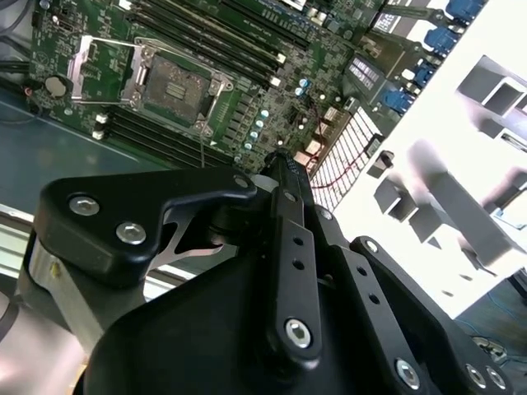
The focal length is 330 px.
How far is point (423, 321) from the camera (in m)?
0.095
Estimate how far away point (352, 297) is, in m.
0.085
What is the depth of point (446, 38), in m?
0.193
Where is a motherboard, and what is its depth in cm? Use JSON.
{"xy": [179, 82], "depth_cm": 32.8}
